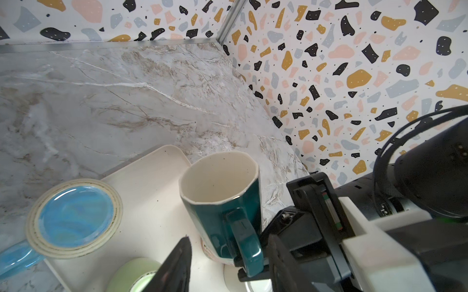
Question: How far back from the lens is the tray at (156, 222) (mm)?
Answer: 334 mm from the camera.

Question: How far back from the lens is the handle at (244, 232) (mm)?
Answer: 127 mm from the camera.

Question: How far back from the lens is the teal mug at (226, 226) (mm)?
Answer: 144 mm from the camera.

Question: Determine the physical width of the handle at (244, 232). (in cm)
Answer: About 1.6 cm across.

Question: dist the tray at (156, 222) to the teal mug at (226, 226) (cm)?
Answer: ~25.0 cm

